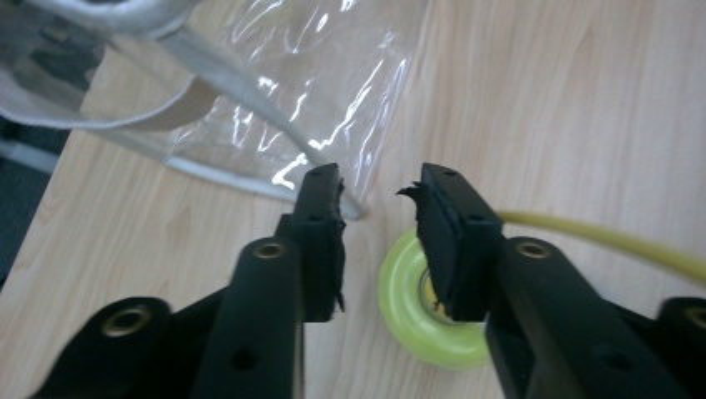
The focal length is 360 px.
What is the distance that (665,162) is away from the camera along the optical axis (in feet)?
0.797

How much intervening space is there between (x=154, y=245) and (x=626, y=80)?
410 mm

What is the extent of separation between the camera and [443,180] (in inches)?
4.05

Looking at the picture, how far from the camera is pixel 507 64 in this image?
0.286 m

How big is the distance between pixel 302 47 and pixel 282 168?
0.396 ft

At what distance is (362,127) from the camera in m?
0.305

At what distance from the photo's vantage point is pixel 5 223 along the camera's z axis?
4.274 ft

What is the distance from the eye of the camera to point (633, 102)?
0.256 m

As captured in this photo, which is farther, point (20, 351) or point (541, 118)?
point (20, 351)

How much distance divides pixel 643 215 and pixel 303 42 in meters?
0.306

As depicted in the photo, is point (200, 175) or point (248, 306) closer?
point (248, 306)

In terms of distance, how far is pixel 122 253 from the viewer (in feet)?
1.112

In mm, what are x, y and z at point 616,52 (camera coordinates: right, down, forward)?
(196, -110, 267)

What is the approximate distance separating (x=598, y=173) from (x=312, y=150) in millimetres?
205

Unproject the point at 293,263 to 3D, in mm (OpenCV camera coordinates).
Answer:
(-12, 13, 74)

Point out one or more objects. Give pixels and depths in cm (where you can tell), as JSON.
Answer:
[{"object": "yellow-green disc", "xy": [408, 306], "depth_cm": 21.8}, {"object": "yellow cord", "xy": [608, 241]}, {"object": "wooden counter", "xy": [583, 107], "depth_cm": 26.4}, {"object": "clear plastic bag", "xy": [275, 92]}]

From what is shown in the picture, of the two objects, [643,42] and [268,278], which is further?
[643,42]

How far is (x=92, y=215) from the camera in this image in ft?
1.177
